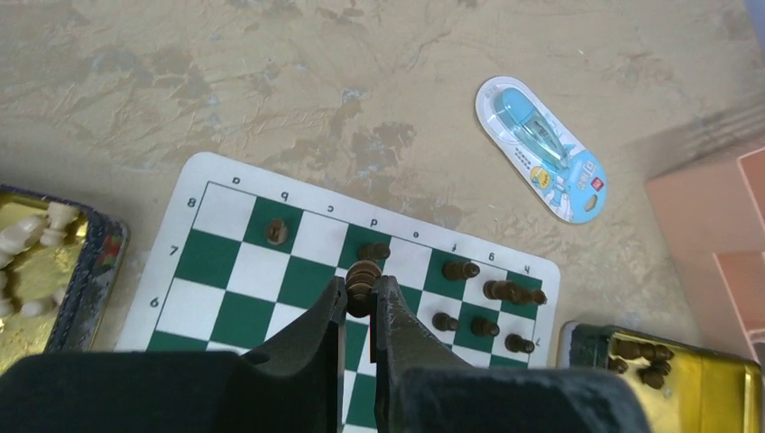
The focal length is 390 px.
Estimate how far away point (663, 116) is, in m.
0.429
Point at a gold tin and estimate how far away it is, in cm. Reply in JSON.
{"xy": [707, 399], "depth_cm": 37.6}
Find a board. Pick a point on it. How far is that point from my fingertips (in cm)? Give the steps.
Where the fingertips would meet: at (367, 286), depth ≈ 14.8 cm
Board: at (229, 286), depth ≈ 28.3 cm
Forward = object depth - fingertip depth = 28.3 - 14.8 = 13.5 cm
Right of the fingertips ≈ -10.8 cm
Down from the fingertips ≈ 2.3 cm
Straight-line distance = √(forward² + right² + down²) = √(13.5² + (-10.8)² + 2.3²) = 17.4 cm
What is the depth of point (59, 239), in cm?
24.7
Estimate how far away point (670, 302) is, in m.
0.394
